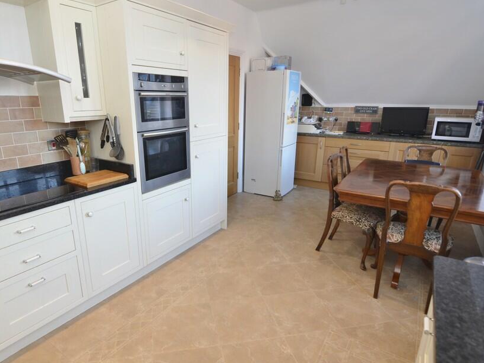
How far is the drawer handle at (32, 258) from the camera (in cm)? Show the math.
Endpoints: (22, 262), (40, 255)
Actual span ≈ 11.4 cm
Apparent span = sqrt((40 - 22)^2 + (262 - 255)^2) = 19 px
Focal length ≈ 270 px
Depth = focal length * actual span / apparent span = 270 * 11.4 / 19 = 162.0 cm
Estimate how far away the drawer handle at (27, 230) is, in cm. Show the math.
Endpoints: (16, 233), (36, 227)
Actual span ≈ 11.5 cm
Apparent span = sqrt((36 - 16)^2 + (233 - 227)^2) = 21 px
Depth = focal length * actual span / apparent span = 270 * 11.5 / 21 = 147.9 cm
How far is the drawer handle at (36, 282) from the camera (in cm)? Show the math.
Endpoints: (27, 286), (45, 278)
Actual span ≈ 11.7 cm
Apparent span = sqrt((45 - 27)^2 + (286 - 278)^2) = 20 px
Depth = focal length * actual span / apparent span = 270 * 11.7 / 20 = 157.9 cm
